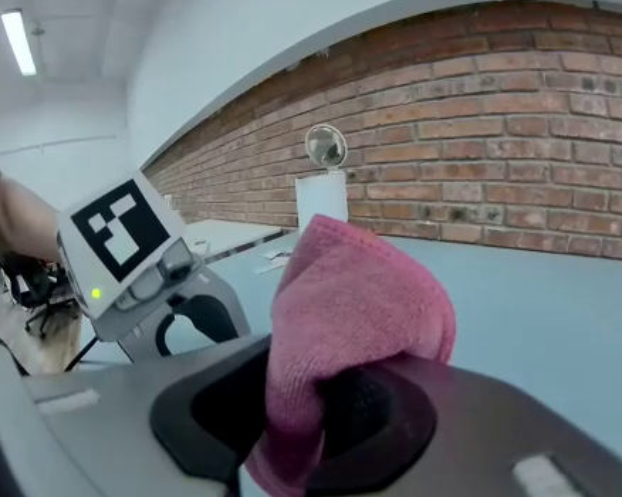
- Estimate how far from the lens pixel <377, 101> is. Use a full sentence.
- From the viewpoint of this photo, pixel <377, 101> is 56.2 cm away.
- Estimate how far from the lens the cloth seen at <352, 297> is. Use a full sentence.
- From the viewpoint of this photo, the cloth seen at <352, 297> is 8.8 cm away.
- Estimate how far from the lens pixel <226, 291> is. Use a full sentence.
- From the viewpoint of this photo, pixel <226, 291> is 19.7 cm away.
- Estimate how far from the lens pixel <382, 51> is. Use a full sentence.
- From the viewpoint of this photo, pixel <382, 51> is 48.6 cm away.
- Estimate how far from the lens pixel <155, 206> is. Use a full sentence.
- From the viewpoint of this photo, pixel <155, 206> is 13.0 cm away.
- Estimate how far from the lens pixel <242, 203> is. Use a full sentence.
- From the viewpoint of this photo, pixel <242, 203> is 116.3 cm away.
